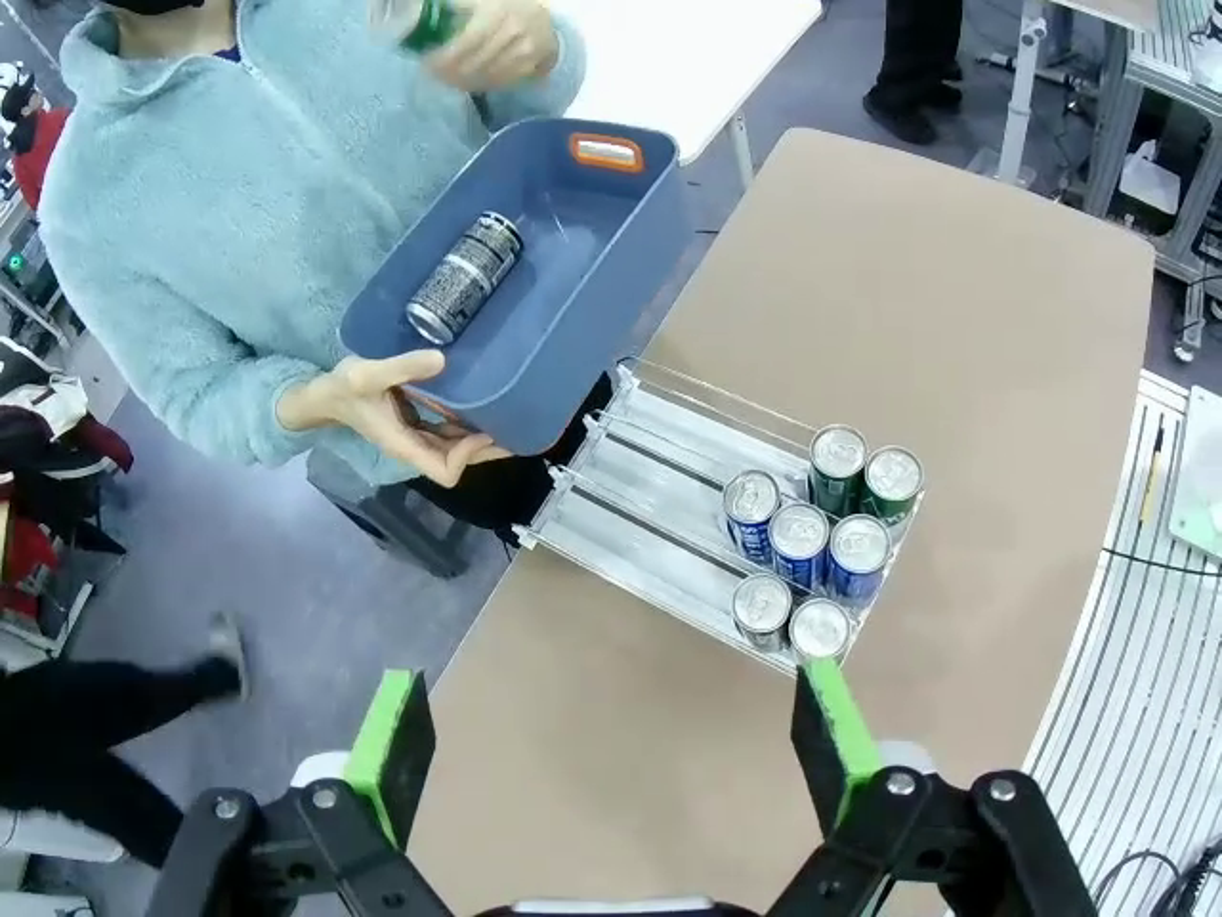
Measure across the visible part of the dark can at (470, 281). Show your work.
Physical size ≈ 5.0 cm
Edge pixels: (443, 260), (488, 296)
Apparent size = √((488 − 443)² + (296 − 260)²) = 58 px
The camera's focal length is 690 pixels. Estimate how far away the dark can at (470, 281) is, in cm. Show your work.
Distance from the camera = focal length × physical size ÷ apparent size = 690 × 5.0 ÷ 58 = 59.5 cm
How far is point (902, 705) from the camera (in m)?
0.608
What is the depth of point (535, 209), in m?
0.634
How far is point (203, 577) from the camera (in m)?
2.026
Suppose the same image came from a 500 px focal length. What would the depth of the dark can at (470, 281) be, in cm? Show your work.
Distance from the camera = focal length × physical size ÷ apparent size = 500 × 5.0 ÷ 58 = 43.1 cm
